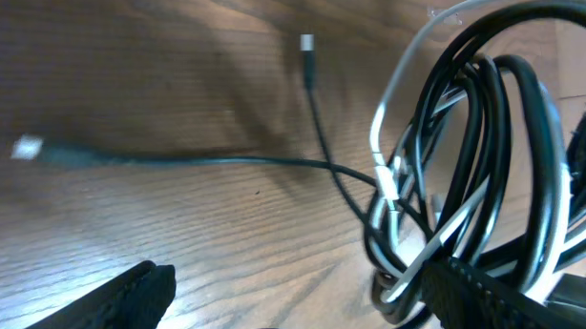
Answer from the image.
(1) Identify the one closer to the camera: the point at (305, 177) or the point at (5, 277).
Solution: the point at (5, 277)
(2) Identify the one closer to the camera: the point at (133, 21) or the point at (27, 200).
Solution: the point at (27, 200)
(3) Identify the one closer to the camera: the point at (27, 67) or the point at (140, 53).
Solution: the point at (27, 67)
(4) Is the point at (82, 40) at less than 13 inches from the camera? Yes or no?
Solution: yes
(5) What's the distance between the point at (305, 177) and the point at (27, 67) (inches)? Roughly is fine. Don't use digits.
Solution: seven inches
